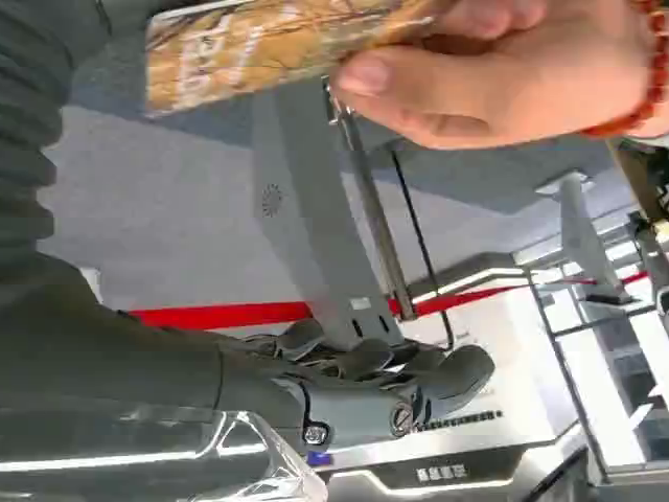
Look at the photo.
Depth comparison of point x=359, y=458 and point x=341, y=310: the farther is point x=359, y=458.
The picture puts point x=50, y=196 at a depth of 189 cm.
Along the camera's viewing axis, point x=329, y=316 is 109 cm out.
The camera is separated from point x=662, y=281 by 154 cm.
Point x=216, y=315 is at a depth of 96 cm.
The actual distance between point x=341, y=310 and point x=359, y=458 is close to 479 cm.
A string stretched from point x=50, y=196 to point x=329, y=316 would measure 145 cm.
